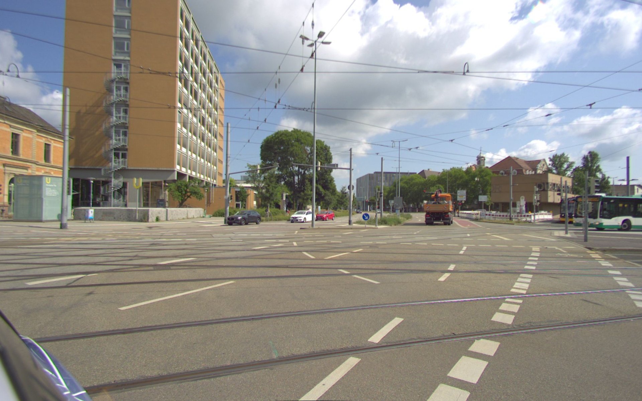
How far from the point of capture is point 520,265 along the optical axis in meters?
10.2

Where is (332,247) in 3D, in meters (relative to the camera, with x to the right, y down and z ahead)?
(0.74, 2.05, 14.65)

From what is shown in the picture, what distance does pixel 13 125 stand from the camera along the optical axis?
36.8 m

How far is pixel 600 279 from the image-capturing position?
808cm

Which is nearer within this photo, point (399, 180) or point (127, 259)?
point (127, 259)

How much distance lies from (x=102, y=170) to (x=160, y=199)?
9821 millimetres

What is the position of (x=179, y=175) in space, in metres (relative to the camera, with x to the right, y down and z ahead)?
(-24.44, -4.15, 59.69)

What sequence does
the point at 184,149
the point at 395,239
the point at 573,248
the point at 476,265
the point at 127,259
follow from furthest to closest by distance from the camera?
the point at 184,149 > the point at 395,239 > the point at 573,248 > the point at 127,259 > the point at 476,265

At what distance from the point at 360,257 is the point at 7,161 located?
43.0 meters

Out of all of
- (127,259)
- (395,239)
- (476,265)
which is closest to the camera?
(476,265)

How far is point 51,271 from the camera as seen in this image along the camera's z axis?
8.70 m

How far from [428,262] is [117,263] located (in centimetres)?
947

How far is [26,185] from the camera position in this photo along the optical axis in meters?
30.6

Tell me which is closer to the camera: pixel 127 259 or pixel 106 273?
pixel 106 273

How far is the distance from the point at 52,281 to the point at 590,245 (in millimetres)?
20771

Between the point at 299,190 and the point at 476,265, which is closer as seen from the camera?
the point at 476,265

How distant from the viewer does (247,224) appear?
114ft

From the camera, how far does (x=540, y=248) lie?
14.8 meters

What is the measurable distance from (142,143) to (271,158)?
29799mm

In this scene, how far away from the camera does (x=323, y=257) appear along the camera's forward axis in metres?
11.5

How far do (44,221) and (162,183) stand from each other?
85.0ft

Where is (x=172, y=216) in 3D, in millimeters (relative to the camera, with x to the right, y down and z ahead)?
(-16875, 1972, 39191)

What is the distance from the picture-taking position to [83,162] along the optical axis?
5477 centimetres
